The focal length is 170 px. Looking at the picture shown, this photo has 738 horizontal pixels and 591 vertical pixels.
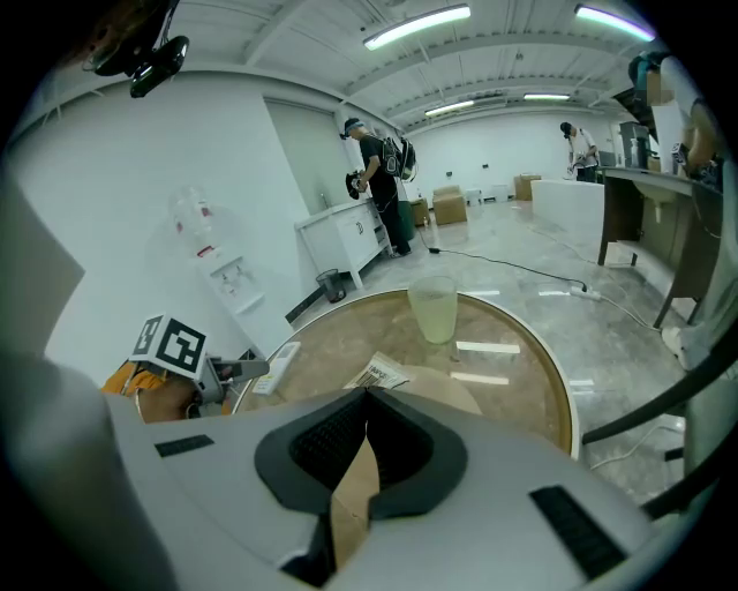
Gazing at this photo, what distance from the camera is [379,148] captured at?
144.6 cm

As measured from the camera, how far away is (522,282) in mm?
968

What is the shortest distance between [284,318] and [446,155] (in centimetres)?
597.7

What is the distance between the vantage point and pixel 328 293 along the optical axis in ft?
5.508

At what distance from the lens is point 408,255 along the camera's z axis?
2123 mm

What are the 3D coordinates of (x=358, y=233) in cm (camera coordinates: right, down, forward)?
(-10.0, -70.9, 170.6)

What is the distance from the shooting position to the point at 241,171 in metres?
1.096

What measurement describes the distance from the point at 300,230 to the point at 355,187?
0.760 m

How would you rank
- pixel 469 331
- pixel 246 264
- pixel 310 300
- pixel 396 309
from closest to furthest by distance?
1. pixel 469 331
2. pixel 396 309
3. pixel 246 264
4. pixel 310 300

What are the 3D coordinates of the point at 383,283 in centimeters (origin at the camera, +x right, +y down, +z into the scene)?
(15.0, -19.1, 166.5)

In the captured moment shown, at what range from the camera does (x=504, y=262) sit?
125.4cm

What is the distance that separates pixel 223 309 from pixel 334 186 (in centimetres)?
216.7

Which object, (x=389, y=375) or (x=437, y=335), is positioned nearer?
(x=389, y=375)

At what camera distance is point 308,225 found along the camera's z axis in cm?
156.1

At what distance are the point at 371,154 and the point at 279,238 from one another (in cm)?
123.7

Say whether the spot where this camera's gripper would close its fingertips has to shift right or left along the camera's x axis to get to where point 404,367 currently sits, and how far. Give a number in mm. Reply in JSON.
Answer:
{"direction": "right", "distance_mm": 64}

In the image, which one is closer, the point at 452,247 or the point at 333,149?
the point at 452,247

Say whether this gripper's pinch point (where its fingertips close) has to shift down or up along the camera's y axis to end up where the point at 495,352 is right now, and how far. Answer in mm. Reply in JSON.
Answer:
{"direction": "down", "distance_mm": 29}

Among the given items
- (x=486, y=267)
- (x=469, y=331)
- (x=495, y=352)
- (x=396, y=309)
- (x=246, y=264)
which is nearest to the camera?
(x=495, y=352)

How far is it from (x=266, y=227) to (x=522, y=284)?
207.4 cm

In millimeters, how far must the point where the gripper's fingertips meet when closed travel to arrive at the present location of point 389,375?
157

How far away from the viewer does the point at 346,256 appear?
1.592 meters

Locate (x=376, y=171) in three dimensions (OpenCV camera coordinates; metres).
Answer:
(0.092, -1.400, 1.594)

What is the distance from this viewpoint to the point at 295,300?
5.439ft

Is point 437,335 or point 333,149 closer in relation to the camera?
point 437,335

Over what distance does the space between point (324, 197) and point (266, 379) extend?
2185 mm

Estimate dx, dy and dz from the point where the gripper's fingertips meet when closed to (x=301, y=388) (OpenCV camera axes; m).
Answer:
(-0.120, 0.110, 0.197)
